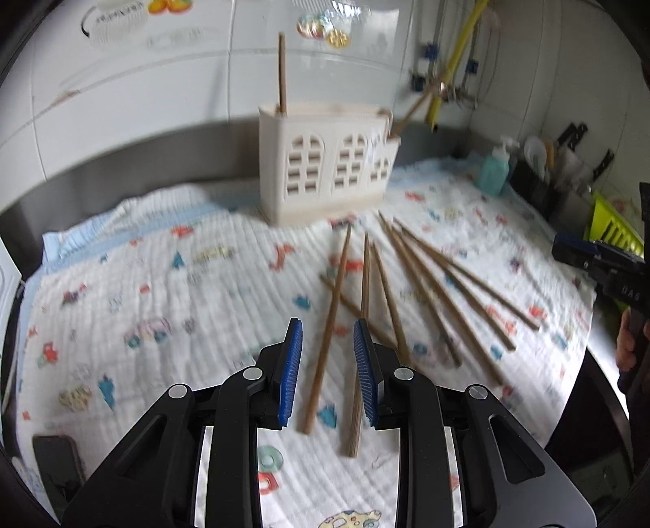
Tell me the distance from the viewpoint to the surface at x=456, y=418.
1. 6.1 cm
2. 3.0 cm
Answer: 1. 6.1 cm
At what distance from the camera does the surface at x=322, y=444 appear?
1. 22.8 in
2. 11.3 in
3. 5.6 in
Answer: 3. 5.6 in
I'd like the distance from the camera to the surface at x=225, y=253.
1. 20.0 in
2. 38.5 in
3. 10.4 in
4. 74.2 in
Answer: 3. 10.4 in
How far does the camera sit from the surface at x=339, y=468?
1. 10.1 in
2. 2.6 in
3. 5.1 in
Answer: 3. 5.1 in
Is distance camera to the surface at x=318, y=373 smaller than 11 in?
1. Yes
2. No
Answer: 1. Yes
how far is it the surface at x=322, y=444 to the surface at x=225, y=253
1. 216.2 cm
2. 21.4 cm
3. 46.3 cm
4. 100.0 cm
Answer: 2. 21.4 cm
